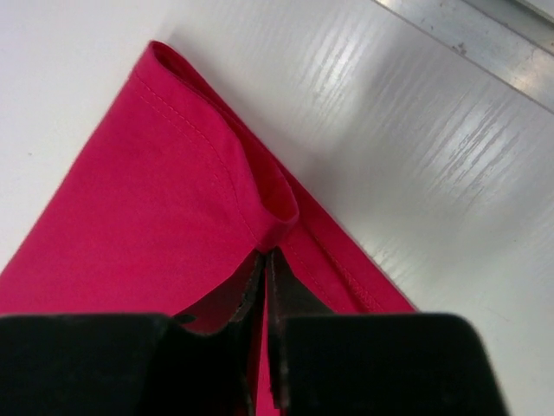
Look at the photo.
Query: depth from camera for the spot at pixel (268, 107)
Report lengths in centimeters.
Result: 15.7cm
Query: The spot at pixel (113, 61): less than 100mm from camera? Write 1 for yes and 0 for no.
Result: 0
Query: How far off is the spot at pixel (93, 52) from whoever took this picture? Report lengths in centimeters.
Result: 16.8cm
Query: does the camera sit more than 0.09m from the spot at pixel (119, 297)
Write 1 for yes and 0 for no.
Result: 1
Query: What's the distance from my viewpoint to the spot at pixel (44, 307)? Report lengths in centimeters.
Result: 22.8cm
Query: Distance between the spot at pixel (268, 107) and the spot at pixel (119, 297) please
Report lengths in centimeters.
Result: 14.6cm
